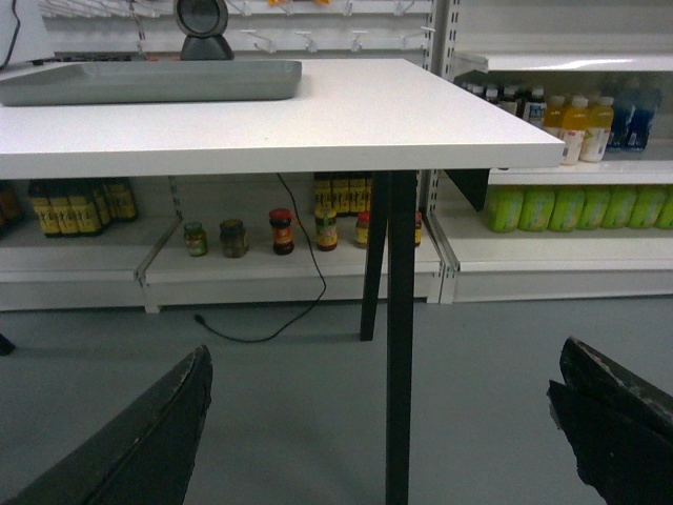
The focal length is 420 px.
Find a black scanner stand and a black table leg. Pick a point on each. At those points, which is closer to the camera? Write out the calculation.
Black scanner stand: at (205, 26), depth ≈ 77.8 cm
Black table leg: at (400, 337), depth ≈ 65.8 cm
Depths: 65.8 < 77.8
Answer: black table leg
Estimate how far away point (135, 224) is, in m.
1.559
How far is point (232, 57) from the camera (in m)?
0.811
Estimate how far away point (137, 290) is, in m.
1.317
